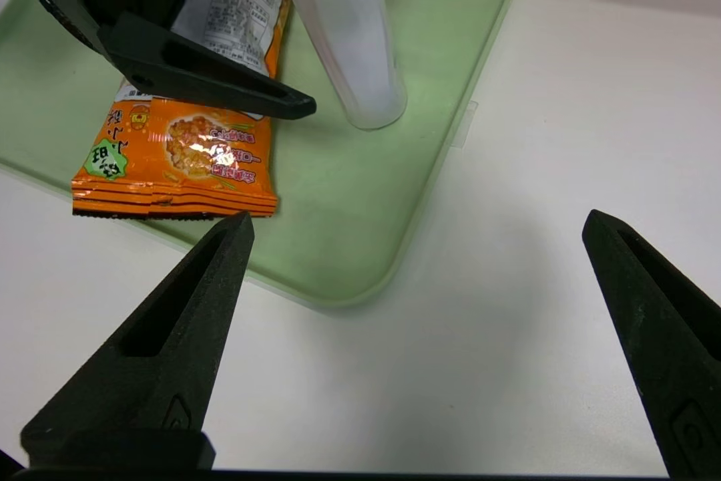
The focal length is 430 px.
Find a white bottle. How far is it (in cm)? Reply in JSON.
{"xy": [347, 29], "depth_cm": 17.7}
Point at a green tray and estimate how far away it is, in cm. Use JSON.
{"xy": [33, 87], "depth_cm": 32.4}
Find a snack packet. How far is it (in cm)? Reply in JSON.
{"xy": [175, 164], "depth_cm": 22.7}
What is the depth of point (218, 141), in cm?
22.7
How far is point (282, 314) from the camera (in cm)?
23.2
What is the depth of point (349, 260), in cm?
23.2
